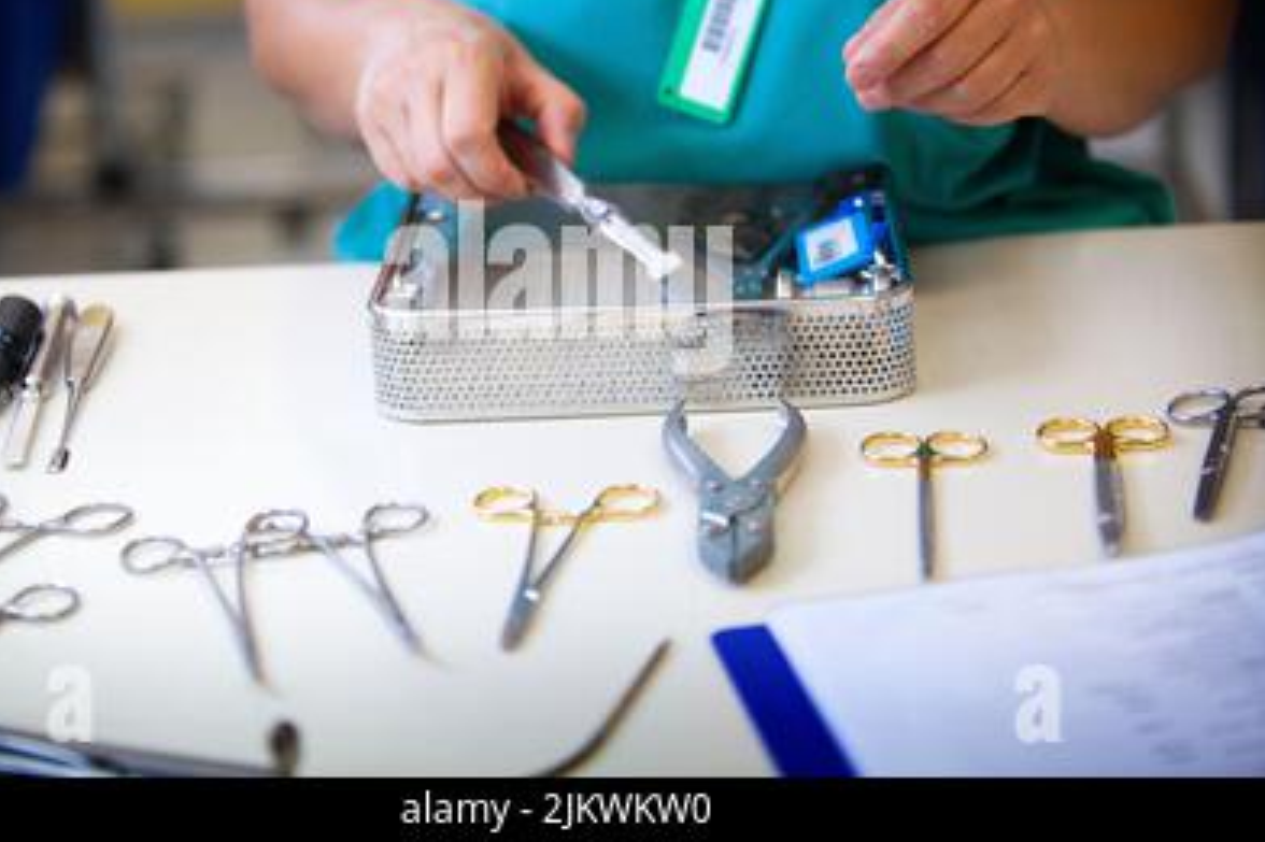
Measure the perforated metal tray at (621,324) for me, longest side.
24 centimeters
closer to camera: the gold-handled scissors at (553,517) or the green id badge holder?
The gold-handled scissors
